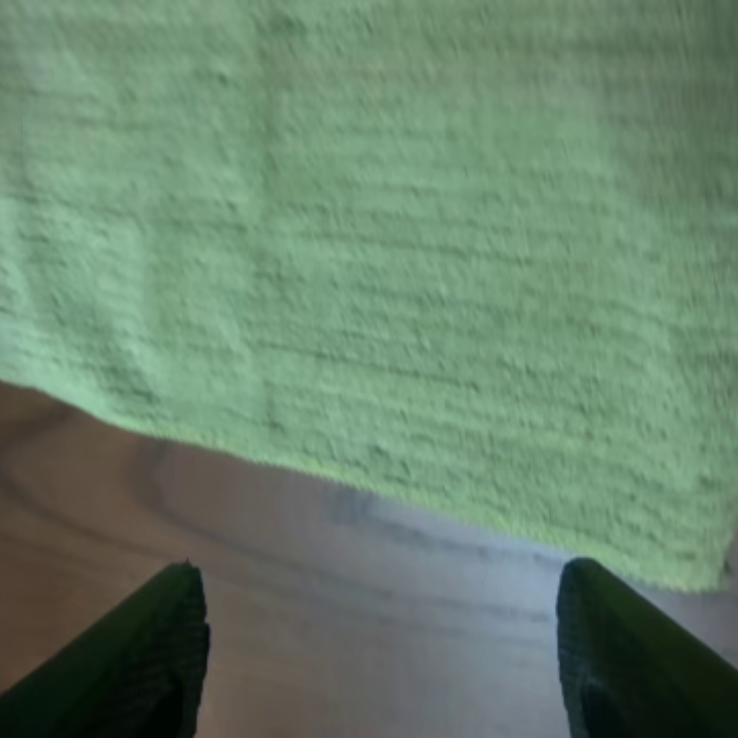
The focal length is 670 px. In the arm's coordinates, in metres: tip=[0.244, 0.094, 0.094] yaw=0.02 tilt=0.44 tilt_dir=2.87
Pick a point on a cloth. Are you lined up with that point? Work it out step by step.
Cloth: pixel (390, 242)
Where the gripper would land: (529, 387)
Offset right in the image ≈ -0.043 m
Offset up in the image ≈ 0.038 m
Image right, in the arm's axes = (cos(yaw), sin(yaw)) = (cos(0.02), sin(0.02)) = (1.000, 0.020)
Image up, in the arm's axes = (-sin(yaw), cos(yaw)) = (-0.020, 1.000)
Move = offset right × image right + offset up × image up = -0.043 × (1.000, 0.020) + 0.038 × (-0.020, 1.000) = (-0.044, 0.037) m
Target = tip + move = (0.244, 0.094) + (-0.044, 0.037) = (0.200, 0.131) m
Length of the move = √((-0.044)² + 0.037²) = 0.057 m
Lined up (within 0.02 m)? 0.057 ≥ 0.02, so no
